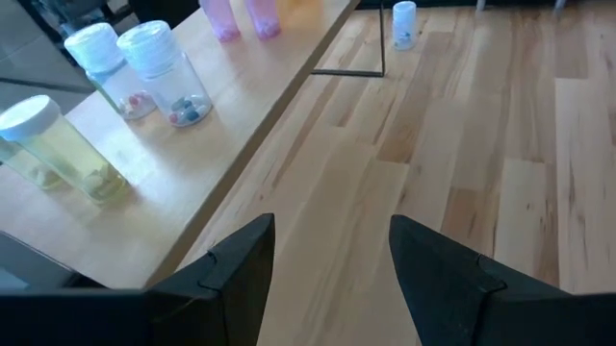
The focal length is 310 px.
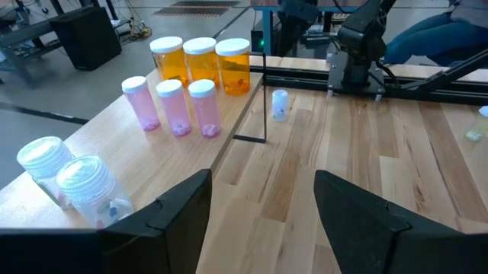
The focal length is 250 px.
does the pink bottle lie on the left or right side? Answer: left
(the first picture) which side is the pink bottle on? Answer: left
